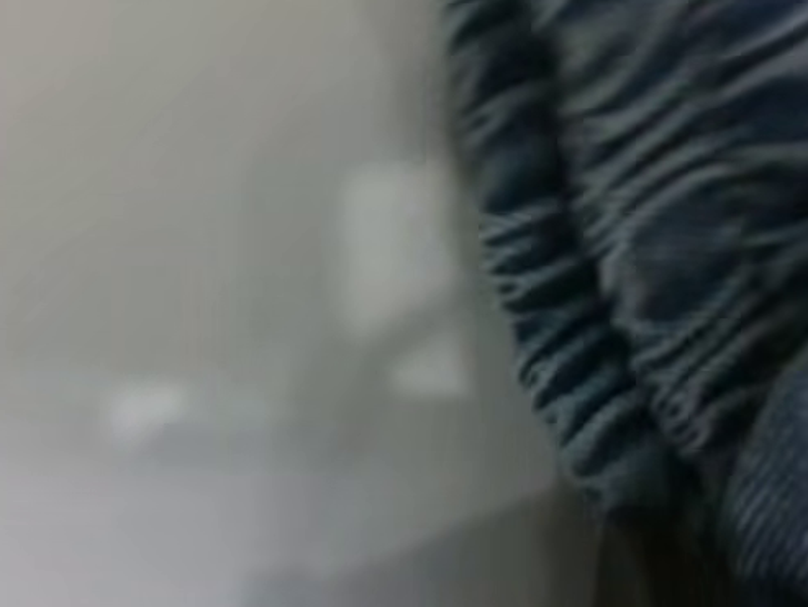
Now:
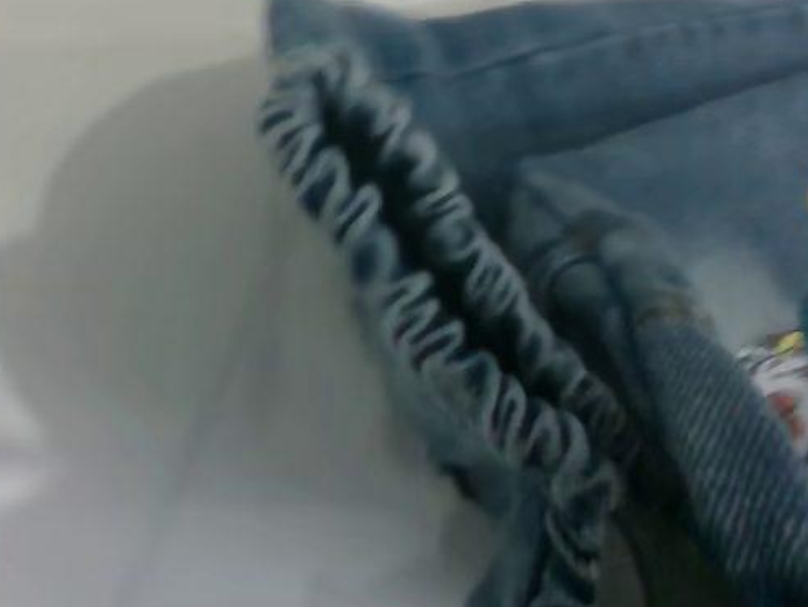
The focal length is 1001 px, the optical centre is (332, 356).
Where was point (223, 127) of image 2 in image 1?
out of view
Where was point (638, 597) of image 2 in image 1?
on the gripper
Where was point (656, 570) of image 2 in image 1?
on the gripper
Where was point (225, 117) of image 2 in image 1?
out of view
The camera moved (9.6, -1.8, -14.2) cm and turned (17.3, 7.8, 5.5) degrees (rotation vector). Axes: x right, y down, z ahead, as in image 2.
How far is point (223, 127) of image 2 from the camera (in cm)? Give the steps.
In image 1: out of view, so can't triangulate
Estimated depth ≈ 33.6 cm
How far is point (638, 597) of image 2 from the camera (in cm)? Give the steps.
In image 1: it moves with the camera, so can't triangulate
Estimated depth ≈ 10.2 cm
